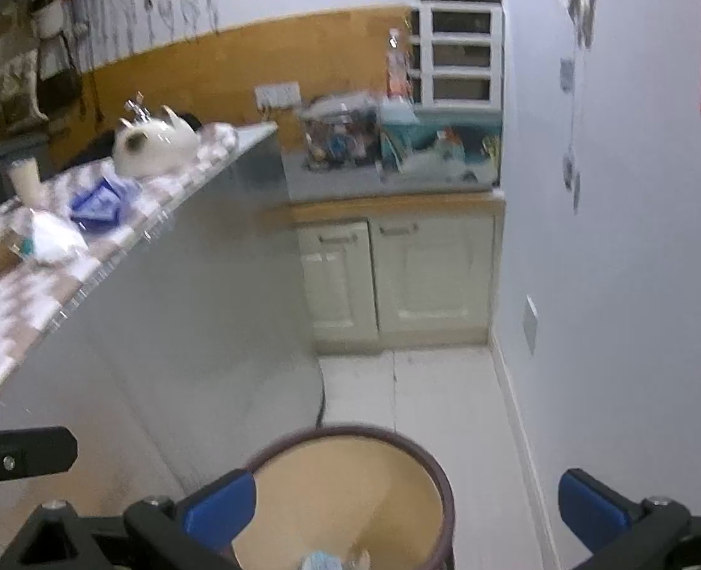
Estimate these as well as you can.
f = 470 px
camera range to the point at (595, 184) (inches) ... 24
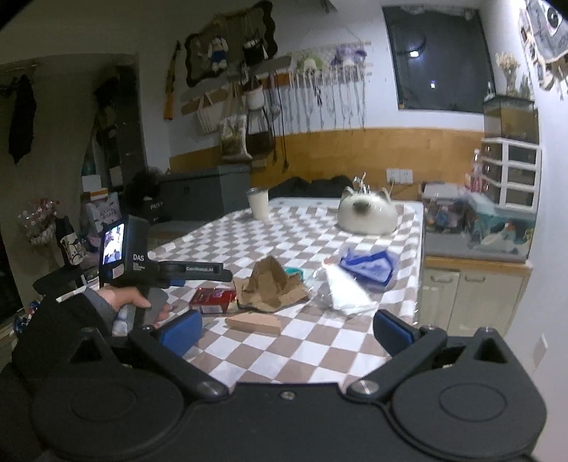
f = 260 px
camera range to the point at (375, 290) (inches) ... 17
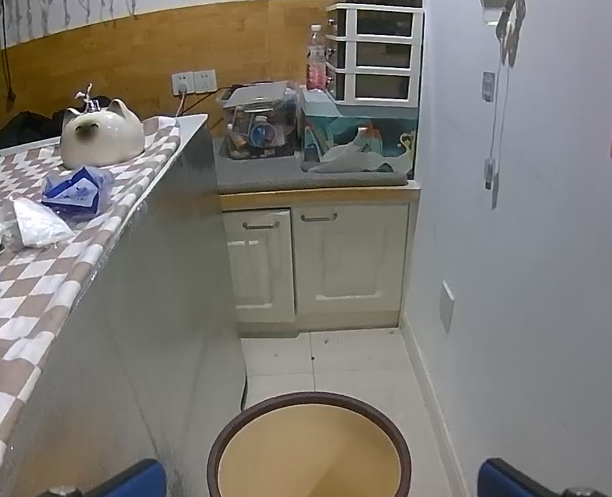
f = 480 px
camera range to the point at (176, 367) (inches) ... 29
